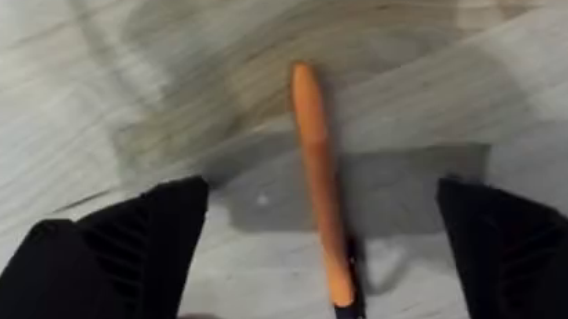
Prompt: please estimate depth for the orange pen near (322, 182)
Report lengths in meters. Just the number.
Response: 0.198

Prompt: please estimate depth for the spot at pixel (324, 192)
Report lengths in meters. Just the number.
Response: 0.200

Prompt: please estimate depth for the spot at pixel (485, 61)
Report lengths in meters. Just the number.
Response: 0.178

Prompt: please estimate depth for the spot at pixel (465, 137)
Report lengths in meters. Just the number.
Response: 0.193

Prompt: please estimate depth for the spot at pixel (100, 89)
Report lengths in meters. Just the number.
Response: 0.195

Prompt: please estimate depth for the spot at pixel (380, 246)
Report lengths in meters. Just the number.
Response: 0.221

